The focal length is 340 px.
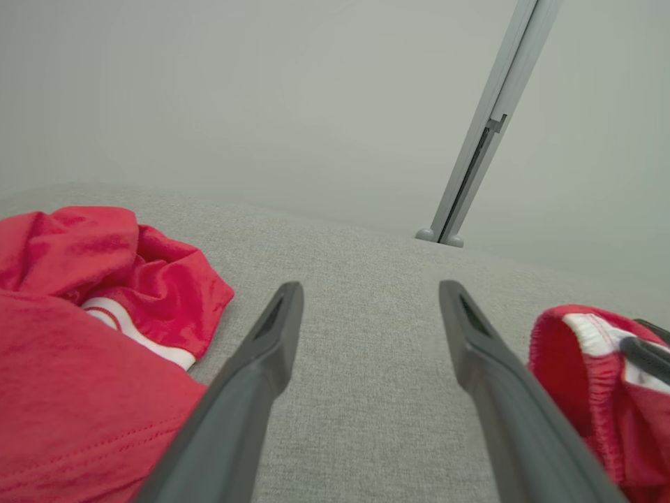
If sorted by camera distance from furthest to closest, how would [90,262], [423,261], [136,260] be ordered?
1. [423,261]
2. [136,260]
3. [90,262]

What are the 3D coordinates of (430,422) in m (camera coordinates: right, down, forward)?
(0.056, 0.101, 0.191)

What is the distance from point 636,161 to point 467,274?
0.593 metres

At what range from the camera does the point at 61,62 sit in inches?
24.30

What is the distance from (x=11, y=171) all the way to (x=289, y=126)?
558 mm

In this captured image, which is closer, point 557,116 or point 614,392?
point 614,392

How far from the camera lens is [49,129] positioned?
0.679 metres

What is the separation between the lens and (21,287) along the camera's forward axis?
0.511ft

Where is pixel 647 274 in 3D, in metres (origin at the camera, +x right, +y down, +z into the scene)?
(0.794, 0.057, 0.763)

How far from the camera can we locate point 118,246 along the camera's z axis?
0.201 metres

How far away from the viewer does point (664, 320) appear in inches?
14.37

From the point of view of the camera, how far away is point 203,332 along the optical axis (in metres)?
0.204

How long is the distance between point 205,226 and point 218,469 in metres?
0.305

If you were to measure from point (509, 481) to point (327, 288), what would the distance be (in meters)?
0.230

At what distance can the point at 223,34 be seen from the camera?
584 mm

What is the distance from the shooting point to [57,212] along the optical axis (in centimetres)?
23.0

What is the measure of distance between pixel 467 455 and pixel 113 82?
0.754 meters

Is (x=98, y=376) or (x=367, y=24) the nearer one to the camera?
(x=98, y=376)

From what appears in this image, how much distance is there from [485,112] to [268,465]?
661mm

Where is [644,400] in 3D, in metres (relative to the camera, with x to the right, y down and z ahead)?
(0.142, 0.069, 0.134)

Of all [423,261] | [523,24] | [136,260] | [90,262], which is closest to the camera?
[90,262]

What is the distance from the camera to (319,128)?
2.139 feet

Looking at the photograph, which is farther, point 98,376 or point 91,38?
point 91,38
